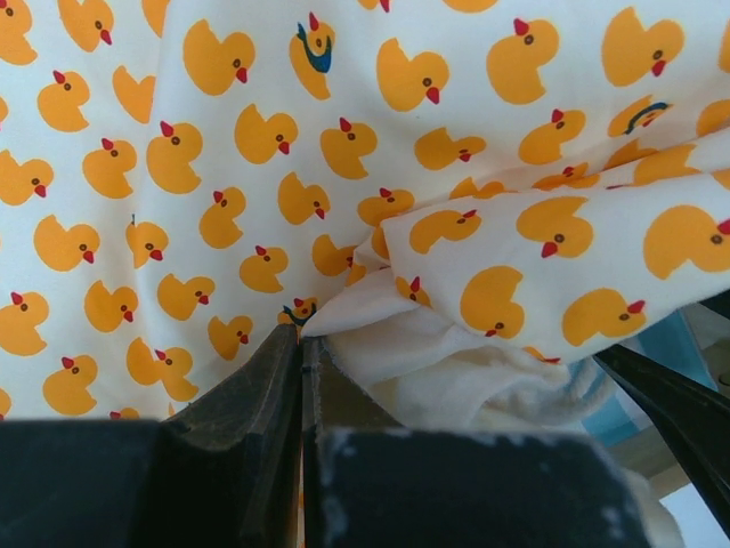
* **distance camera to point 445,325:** 14 centimetres
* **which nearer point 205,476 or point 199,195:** point 205,476
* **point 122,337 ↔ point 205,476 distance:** 14 centimetres
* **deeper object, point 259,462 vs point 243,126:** point 243,126
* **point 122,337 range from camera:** 16 centimetres
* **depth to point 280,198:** 15 centimetres
